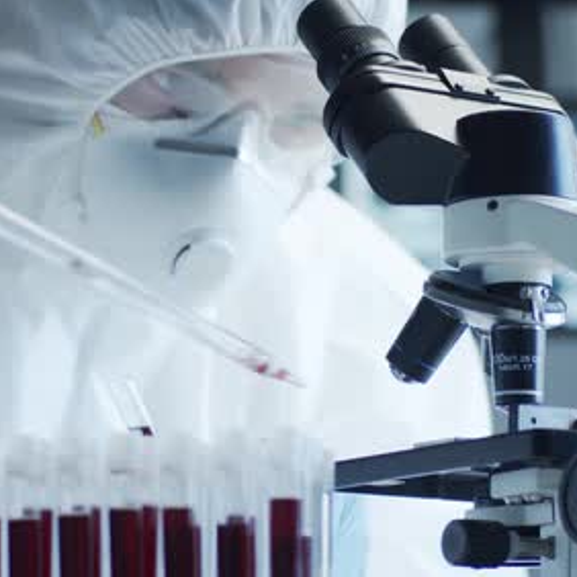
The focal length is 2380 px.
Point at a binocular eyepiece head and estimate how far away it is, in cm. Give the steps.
Location: (373, 46)
Endpoints: (297, 31), (475, 54)
Size in pixels = sqrt((475 - 297)^2 + (54 - 31)^2) = 179 px
Physical size: about 7.1 cm
Distance from the camera = focal length * physical size / size in pixels = 2380 * 7.1 / 179 = 94.4 cm
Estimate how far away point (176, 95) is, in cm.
113.6
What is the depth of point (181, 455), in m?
0.910
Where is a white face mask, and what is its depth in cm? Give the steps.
Location: (191, 197)
Endpoints: (60, 219), (330, 172)
Size in pixels = sqrt((330 - 60)^2 + (219 - 172)^2) = 274 px
Physical size: about 13.2 cm
Distance from the camera = focal length * physical size / size in pixels = 2380 * 13.2 / 274 = 114.7 cm
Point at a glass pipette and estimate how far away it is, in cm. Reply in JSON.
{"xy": [125, 289], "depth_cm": 86.6}
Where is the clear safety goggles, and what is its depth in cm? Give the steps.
Location: (234, 93)
Endpoints: (113, 97), (326, 99)
Size in pixels = sqrt((326 - 113)^2 + (99 - 97)^2) = 213 px
Physical size: about 10.2 cm
Distance from the camera = focal length * physical size / size in pixels = 2380 * 10.2 / 213 = 114.0 cm
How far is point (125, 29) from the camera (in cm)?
108.8
